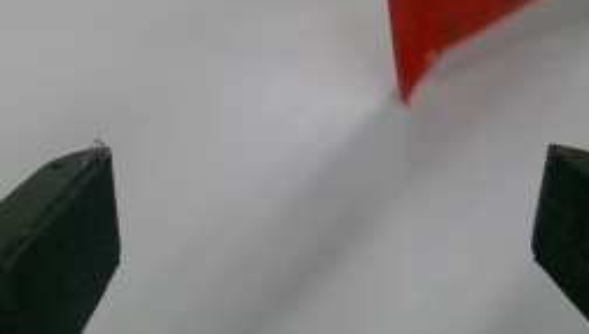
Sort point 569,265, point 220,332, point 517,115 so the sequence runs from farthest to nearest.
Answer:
1. point 517,115
2. point 220,332
3. point 569,265

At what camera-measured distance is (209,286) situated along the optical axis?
19.9 cm

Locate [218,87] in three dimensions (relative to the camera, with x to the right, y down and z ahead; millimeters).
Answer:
(-41, -42, 267)

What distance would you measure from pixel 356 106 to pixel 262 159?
0.230ft

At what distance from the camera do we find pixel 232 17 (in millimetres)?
307

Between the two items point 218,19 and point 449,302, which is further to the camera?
point 218,19

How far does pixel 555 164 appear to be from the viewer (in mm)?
95

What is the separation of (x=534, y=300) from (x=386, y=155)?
0.09 m

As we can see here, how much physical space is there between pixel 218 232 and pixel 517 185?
0.534 ft

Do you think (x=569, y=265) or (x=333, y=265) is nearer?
(x=569, y=265)

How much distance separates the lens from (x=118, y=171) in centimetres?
22.0

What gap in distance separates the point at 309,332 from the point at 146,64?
0.526 feet

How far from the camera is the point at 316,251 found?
221 millimetres

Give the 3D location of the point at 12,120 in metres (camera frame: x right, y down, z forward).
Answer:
(-0.128, -0.021, 0.223)

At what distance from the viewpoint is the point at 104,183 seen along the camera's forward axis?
0.09 meters

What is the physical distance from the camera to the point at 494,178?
27.4 centimetres

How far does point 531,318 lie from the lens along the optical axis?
0.742ft

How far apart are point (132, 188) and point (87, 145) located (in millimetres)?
31

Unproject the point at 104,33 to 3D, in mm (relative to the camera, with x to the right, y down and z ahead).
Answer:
(-105, -73, 271)

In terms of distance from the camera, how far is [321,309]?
205 millimetres

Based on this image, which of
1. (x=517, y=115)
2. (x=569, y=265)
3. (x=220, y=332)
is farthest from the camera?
(x=517, y=115)

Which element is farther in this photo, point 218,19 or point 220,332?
point 218,19

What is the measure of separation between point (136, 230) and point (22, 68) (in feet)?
0.36
